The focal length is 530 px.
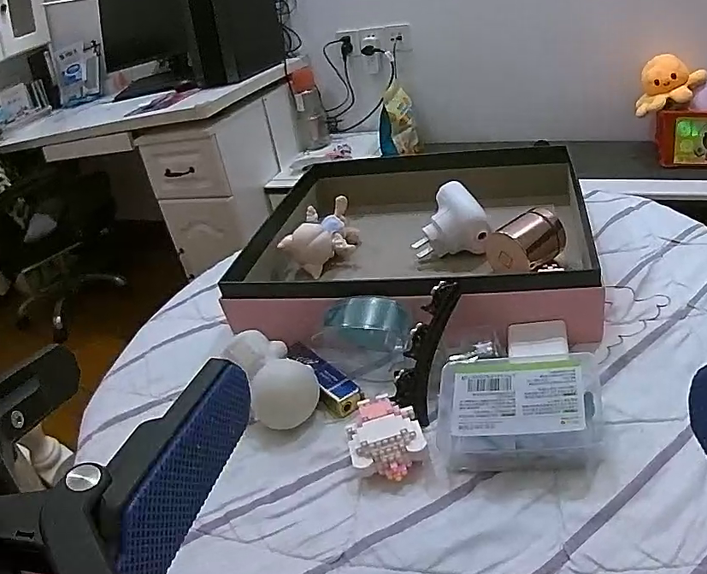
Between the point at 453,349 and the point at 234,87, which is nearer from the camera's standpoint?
the point at 453,349

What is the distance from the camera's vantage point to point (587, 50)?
1.27 meters

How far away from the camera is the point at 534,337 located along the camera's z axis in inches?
12.92

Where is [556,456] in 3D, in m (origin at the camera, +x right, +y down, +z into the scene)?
(0.104, 0.094, 0.257)

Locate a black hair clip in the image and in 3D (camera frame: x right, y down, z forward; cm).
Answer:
(426, 349), at (4.5, 4.0, 33.1)

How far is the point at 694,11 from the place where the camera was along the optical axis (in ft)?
3.52

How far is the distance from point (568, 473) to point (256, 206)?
1.33 meters

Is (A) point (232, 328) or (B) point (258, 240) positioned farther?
(B) point (258, 240)

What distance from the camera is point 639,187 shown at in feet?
3.65

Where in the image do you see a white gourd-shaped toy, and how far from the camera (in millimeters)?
[276,383], 329 millimeters

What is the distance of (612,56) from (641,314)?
4.061ft

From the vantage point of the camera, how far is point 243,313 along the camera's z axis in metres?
0.41

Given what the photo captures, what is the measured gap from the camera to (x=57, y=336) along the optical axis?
1824mm

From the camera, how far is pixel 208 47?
137.7 centimetres

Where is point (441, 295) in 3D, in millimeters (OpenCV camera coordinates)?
(55, 5, 332)

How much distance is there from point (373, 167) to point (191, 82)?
125.1 cm

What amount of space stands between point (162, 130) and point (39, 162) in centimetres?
81.3

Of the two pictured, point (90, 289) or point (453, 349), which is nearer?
point (453, 349)

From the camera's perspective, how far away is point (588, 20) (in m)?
1.22

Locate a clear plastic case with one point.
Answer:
[520, 413]

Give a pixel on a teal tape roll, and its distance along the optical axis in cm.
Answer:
(362, 324), 34.2 cm
